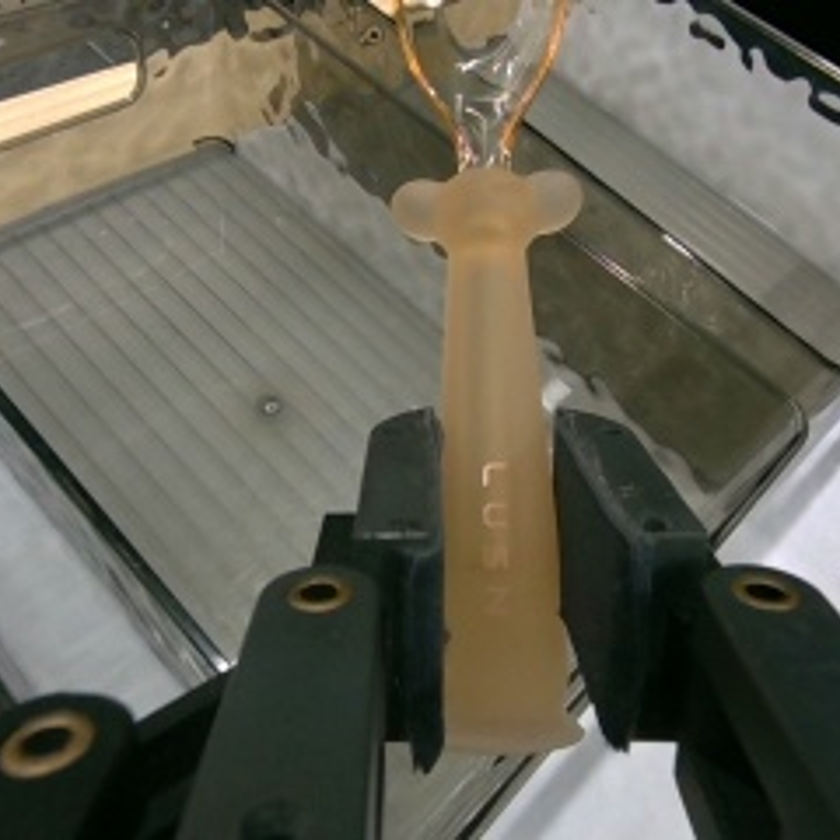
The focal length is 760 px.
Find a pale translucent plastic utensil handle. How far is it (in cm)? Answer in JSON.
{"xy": [491, 208], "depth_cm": 9.2}
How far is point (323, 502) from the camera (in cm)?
24.4
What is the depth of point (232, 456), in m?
0.25
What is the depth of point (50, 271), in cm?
27.6
